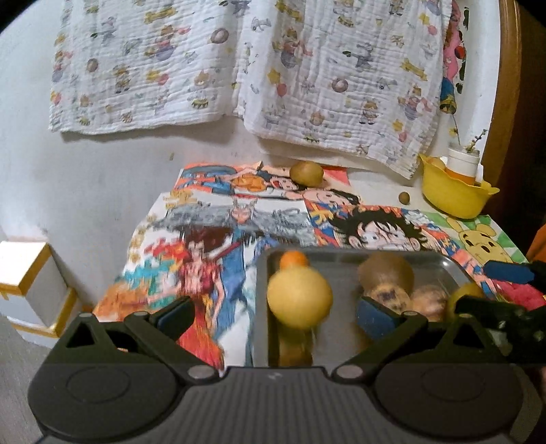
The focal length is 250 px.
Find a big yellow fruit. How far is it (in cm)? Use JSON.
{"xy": [300, 298], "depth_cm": 20.4}
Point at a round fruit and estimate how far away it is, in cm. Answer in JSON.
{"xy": [292, 258], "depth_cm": 27.3}
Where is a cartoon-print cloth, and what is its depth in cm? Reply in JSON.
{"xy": [347, 76], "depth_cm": 43.6}
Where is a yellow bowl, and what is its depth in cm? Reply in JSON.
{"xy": [463, 201], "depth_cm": 43.5}
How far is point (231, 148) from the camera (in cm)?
53.8
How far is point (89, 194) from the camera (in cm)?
55.5
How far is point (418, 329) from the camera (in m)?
0.079
